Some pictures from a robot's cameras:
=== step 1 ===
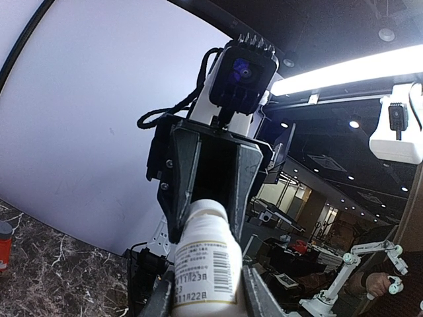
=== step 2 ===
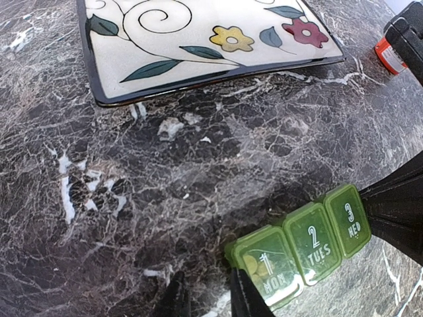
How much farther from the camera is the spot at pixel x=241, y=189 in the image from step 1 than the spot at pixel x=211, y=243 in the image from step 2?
0.03 m
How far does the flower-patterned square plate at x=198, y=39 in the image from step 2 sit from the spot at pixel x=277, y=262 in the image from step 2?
0.15 m
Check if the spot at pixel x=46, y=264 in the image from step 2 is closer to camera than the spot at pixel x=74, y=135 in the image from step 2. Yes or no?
yes
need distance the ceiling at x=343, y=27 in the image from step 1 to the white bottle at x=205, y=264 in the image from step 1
2.93 m
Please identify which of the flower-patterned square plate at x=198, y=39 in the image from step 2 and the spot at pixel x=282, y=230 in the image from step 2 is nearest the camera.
the spot at pixel x=282, y=230 in the image from step 2
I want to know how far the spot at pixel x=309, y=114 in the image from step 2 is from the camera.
0.16 m
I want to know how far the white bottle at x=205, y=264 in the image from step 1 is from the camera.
0.08 m
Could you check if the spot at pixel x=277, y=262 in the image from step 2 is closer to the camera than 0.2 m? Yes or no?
yes
